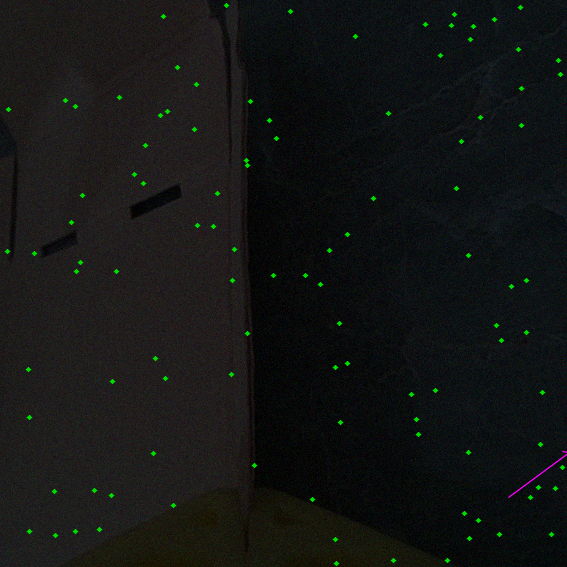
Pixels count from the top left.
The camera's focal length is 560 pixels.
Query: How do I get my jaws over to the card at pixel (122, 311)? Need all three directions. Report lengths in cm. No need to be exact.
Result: 4 to the left; 0 up; 7 forward
